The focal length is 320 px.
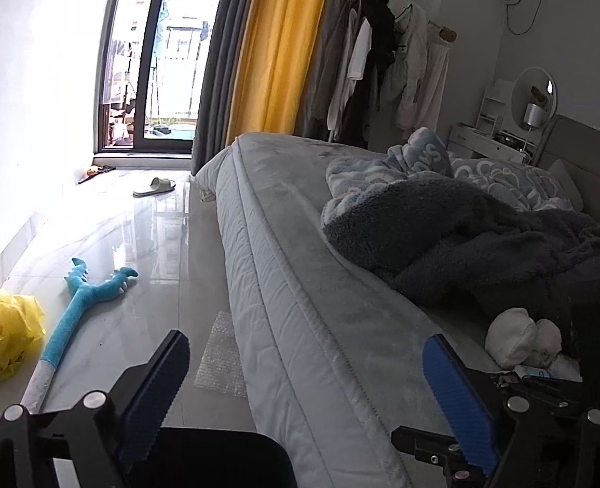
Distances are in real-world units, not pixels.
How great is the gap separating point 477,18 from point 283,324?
2.836 meters

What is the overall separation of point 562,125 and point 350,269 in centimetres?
221.9

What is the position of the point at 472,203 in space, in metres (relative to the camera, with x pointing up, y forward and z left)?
(0.057, 0.396, -0.238)

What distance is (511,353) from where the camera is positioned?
0.994 ft

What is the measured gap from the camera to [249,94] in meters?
1.721

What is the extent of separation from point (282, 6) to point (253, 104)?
0.634 metres

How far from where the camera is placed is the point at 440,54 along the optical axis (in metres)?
1.715

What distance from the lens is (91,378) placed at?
0.617m

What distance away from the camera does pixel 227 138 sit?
5.821 feet

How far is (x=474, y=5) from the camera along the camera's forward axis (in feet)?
5.786

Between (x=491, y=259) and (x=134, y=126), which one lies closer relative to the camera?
(x=491, y=259)

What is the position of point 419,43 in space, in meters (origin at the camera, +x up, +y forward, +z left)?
(1.291, 1.658, -0.762)

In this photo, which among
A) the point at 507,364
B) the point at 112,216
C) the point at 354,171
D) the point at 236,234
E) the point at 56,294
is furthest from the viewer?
the point at 112,216

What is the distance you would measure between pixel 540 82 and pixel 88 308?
3.024m

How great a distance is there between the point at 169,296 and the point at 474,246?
2.888ft

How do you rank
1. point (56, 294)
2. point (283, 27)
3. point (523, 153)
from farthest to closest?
point (523, 153), point (283, 27), point (56, 294)

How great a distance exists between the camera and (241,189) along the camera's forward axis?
0.801 m

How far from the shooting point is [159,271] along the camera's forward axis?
104.1 cm

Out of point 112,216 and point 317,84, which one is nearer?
point 112,216

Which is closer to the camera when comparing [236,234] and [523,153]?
[236,234]

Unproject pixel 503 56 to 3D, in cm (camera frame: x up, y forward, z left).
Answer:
(163.3, 198.9, -174.4)

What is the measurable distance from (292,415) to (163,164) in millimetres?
1958

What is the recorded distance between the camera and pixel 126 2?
4.671ft
